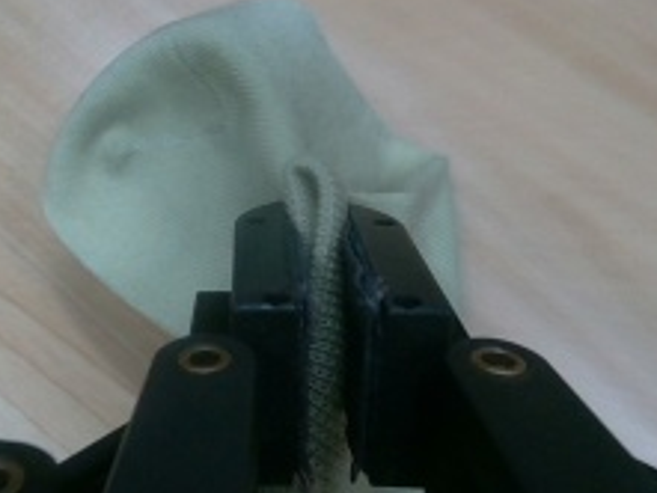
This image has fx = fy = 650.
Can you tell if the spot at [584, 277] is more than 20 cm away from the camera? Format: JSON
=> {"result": false}
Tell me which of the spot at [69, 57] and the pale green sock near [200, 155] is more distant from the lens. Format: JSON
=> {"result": "spot at [69, 57]"}
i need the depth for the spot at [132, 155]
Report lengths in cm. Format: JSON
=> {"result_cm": 9.9}
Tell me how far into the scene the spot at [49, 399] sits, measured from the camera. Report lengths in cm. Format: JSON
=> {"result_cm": 12.8}
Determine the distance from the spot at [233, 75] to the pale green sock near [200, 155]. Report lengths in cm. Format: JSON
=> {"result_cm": 1.3}
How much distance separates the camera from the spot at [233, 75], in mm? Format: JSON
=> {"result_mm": 97}
